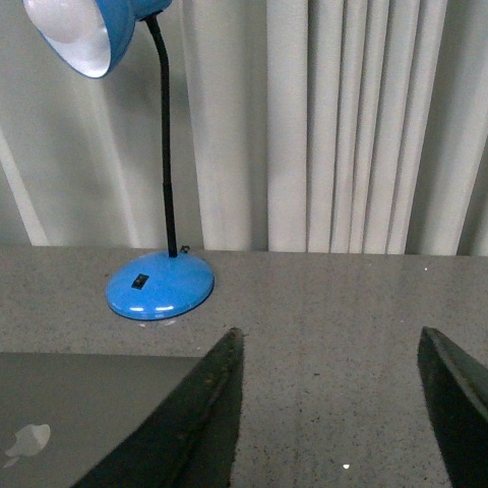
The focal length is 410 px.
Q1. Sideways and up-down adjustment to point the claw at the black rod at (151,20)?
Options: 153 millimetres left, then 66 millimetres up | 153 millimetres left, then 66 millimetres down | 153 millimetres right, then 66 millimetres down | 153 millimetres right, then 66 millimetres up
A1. 153 millimetres left, then 66 millimetres up

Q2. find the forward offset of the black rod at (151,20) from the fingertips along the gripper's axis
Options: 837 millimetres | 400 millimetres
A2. 400 millimetres

